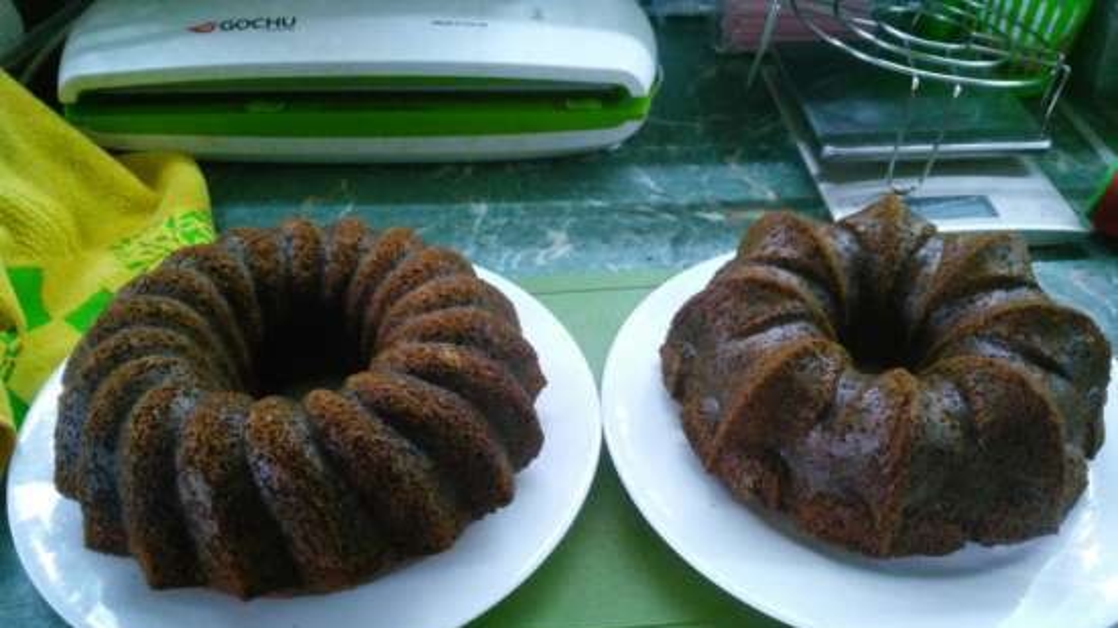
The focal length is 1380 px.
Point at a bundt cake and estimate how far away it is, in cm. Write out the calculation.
Position in the image: (307, 452)
Endpoints: (55, 456), (535, 362)
Size in pixels = sqrt((535 - 55)^2 + (456 - 362)^2) = 489 px
Physical size: about 22.6 cm
Distance from the camera = focal length * physical size / size in pixels = 1380 * 22.6 / 489 = 63.8 cm
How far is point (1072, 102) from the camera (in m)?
0.989
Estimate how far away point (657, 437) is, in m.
0.702
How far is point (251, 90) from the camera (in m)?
0.859
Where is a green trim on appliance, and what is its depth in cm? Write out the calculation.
Position in the image: (354, 114)
Endpoints: (66, 114), (647, 110)
Size in pixels = sqrt((647 - 66)^2 + (114 - 110)^2) = 581 px
Physical size: about 36.4 cm
Distance from the camera = focal length * physical size / size in pixels = 1380 * 36.4 / 581 = 86.5 cm
